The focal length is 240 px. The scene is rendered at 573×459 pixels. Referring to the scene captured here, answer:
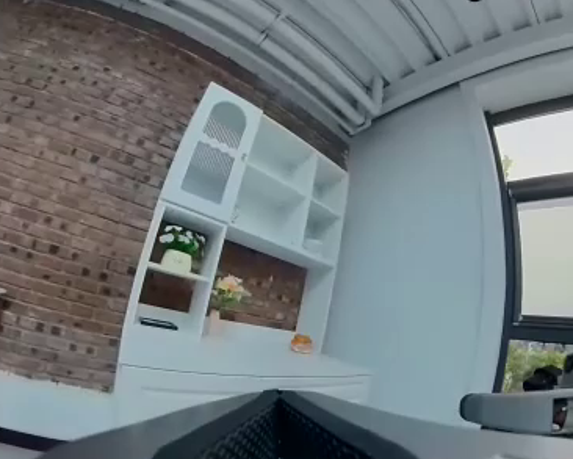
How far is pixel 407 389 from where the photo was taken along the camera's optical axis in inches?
40.03

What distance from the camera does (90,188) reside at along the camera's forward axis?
947mm

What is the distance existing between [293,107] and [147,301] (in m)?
1.748

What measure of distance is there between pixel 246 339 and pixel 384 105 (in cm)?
208.6

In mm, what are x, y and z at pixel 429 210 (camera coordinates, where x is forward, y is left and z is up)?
(1399, -899, 145)

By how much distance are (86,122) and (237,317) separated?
1330 mm

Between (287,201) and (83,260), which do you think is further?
(287,201)

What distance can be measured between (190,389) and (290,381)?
0.324m

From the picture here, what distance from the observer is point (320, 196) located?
1.718 metres

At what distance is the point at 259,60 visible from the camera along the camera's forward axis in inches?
60.77

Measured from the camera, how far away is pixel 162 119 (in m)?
1.223

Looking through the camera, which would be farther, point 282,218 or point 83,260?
point 282,218

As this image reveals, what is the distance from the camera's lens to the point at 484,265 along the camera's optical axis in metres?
1.019

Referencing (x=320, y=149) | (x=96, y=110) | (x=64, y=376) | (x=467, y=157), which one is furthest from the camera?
(x=320, y=149)

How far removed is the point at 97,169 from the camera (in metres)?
0.982

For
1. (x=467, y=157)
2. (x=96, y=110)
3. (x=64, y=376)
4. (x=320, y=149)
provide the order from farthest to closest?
(x=320, y=149)
(x=467, y=157)
(x=96, y=110)
(x=64, y=376)

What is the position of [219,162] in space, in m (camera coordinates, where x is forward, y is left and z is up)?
(1.046, 0.292, 0.306)

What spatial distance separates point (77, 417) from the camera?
64.3cm

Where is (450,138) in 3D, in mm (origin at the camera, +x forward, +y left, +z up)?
(1469, -1115, 666)

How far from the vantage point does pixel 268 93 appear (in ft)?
5.741

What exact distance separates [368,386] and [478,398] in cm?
95.5

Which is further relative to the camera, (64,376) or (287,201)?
(287,201)

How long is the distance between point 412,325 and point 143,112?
1.904 m
